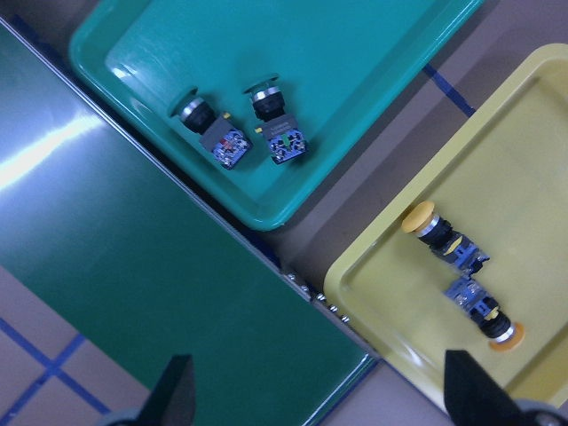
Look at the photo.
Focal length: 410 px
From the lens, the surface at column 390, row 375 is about 16.9 inches away.
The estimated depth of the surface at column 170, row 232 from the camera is 13.3 inches.
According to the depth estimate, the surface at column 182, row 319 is 13.6 inches from the camera.
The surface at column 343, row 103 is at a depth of 15.7 inches.
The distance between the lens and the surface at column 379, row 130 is 16.0 inches.
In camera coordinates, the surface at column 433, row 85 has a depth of 15.8 inches.
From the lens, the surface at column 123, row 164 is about 13.1 inches away.
